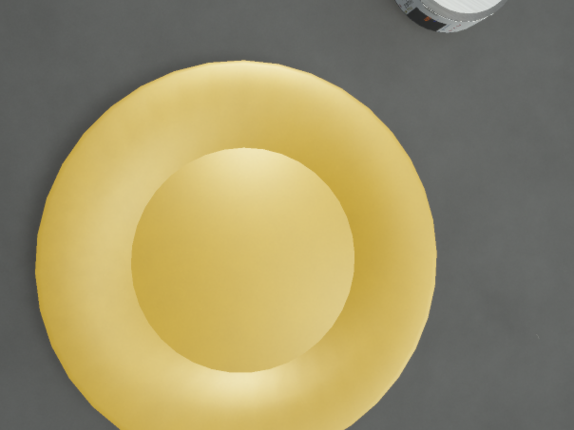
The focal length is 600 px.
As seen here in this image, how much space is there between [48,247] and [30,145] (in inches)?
2.56

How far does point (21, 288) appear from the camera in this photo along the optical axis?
0.37 meters

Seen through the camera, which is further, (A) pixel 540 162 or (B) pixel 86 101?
(A) pixel 540 162

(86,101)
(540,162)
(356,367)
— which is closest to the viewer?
(86,101)

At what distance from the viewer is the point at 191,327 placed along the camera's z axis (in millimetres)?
386

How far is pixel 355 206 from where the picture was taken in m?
0.41

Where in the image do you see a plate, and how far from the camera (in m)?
(236, 262), 0.391 m

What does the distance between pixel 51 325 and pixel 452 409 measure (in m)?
0.28

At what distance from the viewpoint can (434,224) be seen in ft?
1.39

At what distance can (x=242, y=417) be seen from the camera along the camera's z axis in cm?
38.6

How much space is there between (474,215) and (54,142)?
289 mm

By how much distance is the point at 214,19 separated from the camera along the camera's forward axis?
38.9cm

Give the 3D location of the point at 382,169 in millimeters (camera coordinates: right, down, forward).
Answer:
(64, -31, 401)

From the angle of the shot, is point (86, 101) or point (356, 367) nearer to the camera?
point (86, 101)

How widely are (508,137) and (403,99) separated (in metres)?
0.09

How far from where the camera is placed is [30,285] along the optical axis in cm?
36.9

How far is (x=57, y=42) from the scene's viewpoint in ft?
1.21

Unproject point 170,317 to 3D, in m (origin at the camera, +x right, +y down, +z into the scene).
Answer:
(-0.074, 0.066, 0.383)
